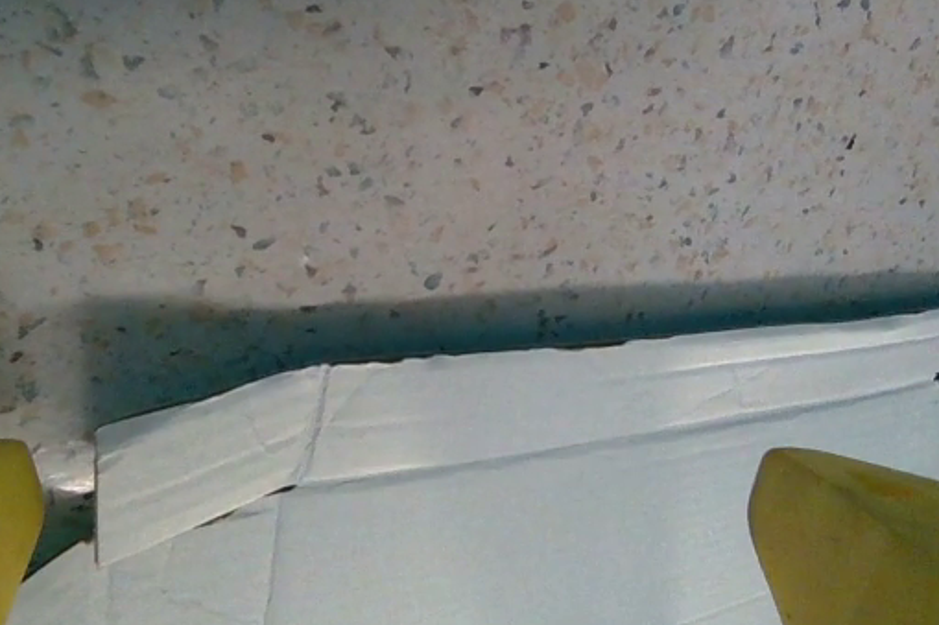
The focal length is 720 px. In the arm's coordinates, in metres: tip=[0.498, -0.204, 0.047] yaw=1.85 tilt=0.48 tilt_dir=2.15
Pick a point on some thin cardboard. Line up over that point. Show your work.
Thin cardboard: pixel (539, 506)
Spot straight below the gripper: (313, 375)
Gap right in the picture ~ 0.053 m
Gap up in the picture ~ -0.051 m
Picture right, in the arm's axes = (cos(yaw), sin(yaw)) = (cos(1.85), sin(1.85)) = (-0.276, 0.961)
Picture up, in the arm's axes = (-sin(yaw), cos(yaw)) = (-0.961, -0.276)
Move = gap right * picture right + gap up * picture up = 0.053 * (-0.276, 0.961) + (-0.051) * (-0.961, -0.276) = (0.034, 0.065) m
New position = tip + move = (0.498, -0.204) + (0.034, 0.065) = (0.532, -0.139) m
Distance to move = sqrt(0.034**2 + 0.065**2) = 0.073 m
Lined up to begin with (within 0.02 m)? 0.073 >= 0.02, so no
